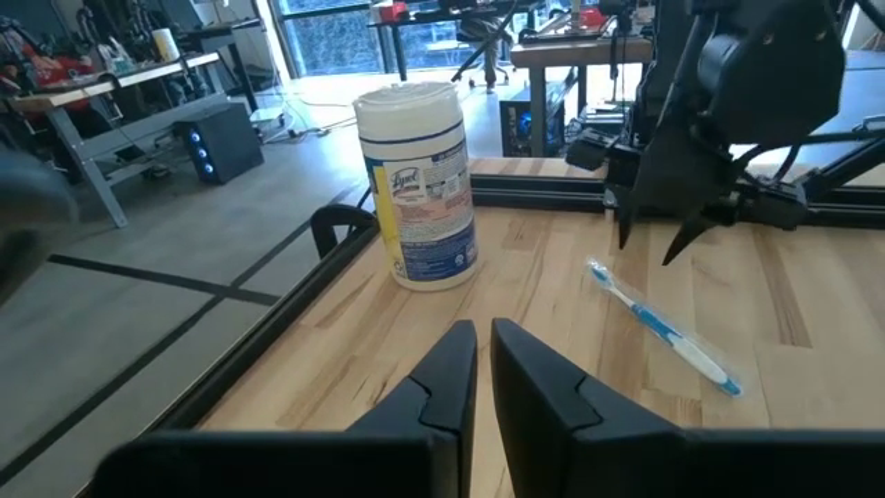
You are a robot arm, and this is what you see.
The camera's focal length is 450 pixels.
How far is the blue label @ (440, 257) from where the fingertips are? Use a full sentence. From the fingertips, the distance to the blue label @ (440, 257) comes to 0.375 meters.
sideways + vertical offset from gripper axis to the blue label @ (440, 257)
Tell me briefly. Shift 0.017 meters left and 0.115 meters down.
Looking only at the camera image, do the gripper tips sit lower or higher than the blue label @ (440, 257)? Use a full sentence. The gripper tips are lower in the camera image.
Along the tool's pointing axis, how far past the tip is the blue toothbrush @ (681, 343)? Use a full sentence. Measured along the approach axis, the fingertips are short of the blue toothbrush @ (681, 343) by 0.242 meters.
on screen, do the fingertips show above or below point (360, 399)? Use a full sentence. The fingertips appear above point (360, 399) in the shot.
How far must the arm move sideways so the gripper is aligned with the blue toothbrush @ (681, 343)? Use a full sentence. The side offset from the fingertips to the blue toothbrush @ (681, 343) works out to 0.194 meters right.
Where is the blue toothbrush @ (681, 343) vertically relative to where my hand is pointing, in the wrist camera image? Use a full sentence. The TCP, moving up or down in the tool frame to center on the blue toothbrush @ (681, 343), needs to go 0.151 meters down.
